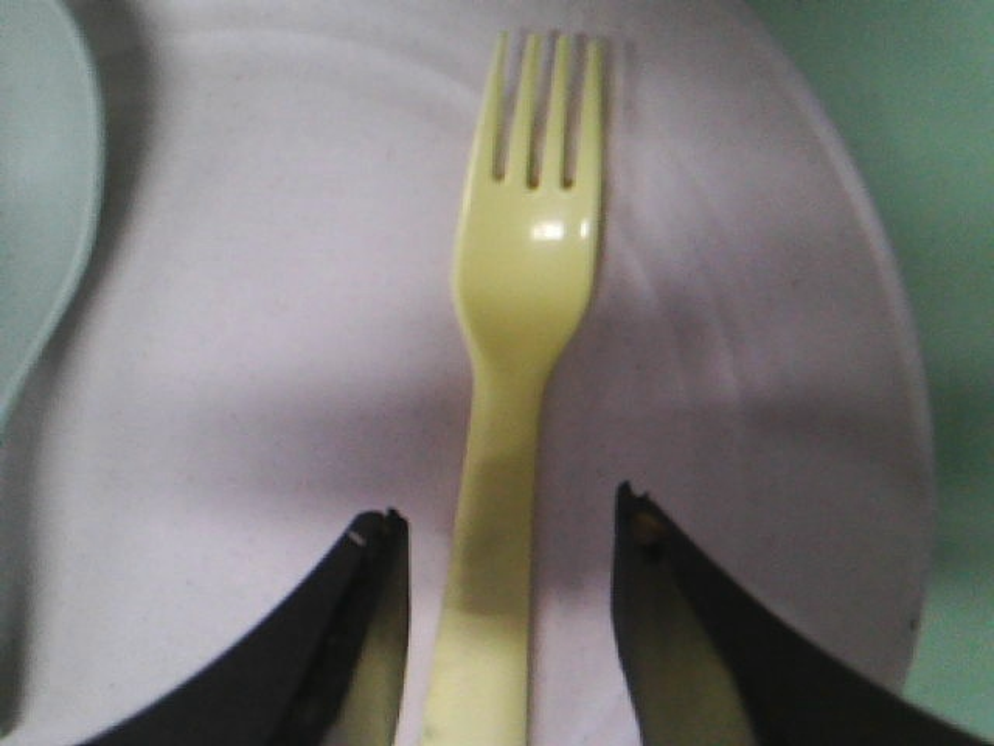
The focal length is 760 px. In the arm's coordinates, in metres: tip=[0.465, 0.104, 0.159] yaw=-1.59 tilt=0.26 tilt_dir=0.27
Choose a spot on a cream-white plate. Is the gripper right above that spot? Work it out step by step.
Cream-white plate: at (253, 381)
Spot straight below the gripper: (520, 511)
Offset right in the picture ~ -0.051 m
Offset up in the picture ~ 0.025 m
Picture right, in the arm's axes = (cos(yaw), sin(yaw)) = (cos(-1.59), sin(-1.59)) = (-0.019, -1.000)
Picture up, in the arm's axes = (-sin(yaw), cos(yaw)) = (1.000, -0.019)
Move = offset right * picture right + offset up * picture up = -0.051 * (-0.019, -1.000) + 0.025 * (1.000, -0.019) = (0.026, 0.051) m
New position = tip + move = (0.465, 0.104) + (0.026, 0.051) = (0.491, 0.155) m
Length of the move = sqrt(0.026**2 + 0.051**2) = 0.057 m
Lined up (within 0.02 m)? 0.057 >= 0.02, so no
